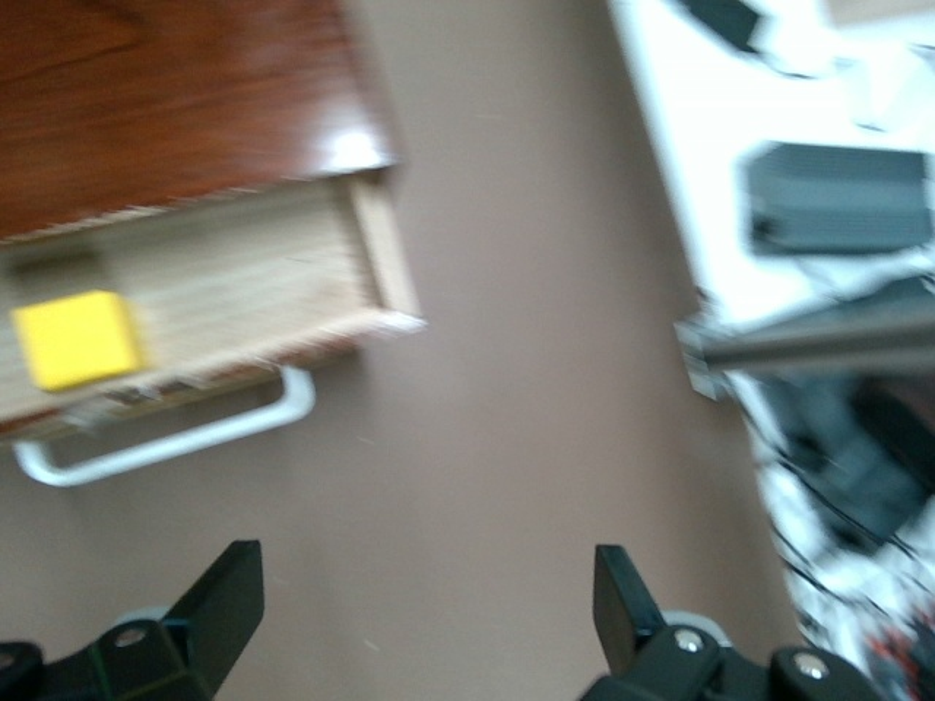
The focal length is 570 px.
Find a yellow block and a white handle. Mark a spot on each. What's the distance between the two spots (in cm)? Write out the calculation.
Yellow block: at (76, 339), depth ≈ 33.9 cm
White handle: at (297, 400), depth ≈ 38.2 cm
Difference in the image plane ≈ 12.8 cm
Depth difference = 38.2 - 33.9 = 4.3 cm
Total distance = sqrt(difference in the image plane^2 + depth difference^2) = sqrt(12.8^2 + 4.3^2) = 13.5 cm
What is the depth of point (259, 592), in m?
0.150
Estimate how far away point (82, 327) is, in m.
0.341
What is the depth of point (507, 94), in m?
0.618
